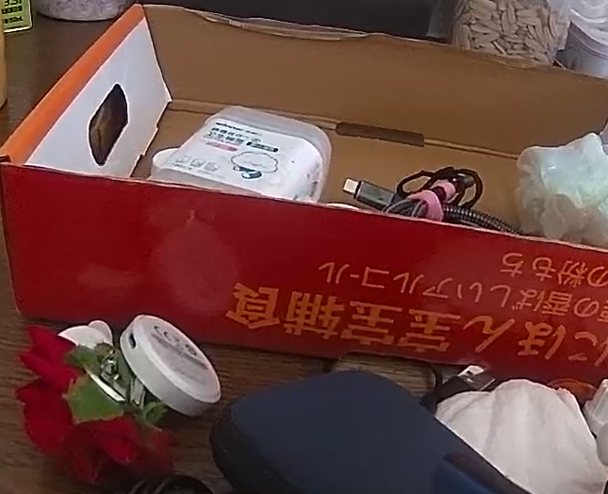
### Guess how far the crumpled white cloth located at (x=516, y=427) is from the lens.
234 mm

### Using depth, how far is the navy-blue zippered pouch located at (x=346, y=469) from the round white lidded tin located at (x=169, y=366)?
75 mm

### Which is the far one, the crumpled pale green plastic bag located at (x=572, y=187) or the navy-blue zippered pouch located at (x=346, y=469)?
the crumpled pale green plastic bag

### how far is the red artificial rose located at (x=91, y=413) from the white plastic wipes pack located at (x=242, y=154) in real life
160 mm

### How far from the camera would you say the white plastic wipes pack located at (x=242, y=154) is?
318 mm

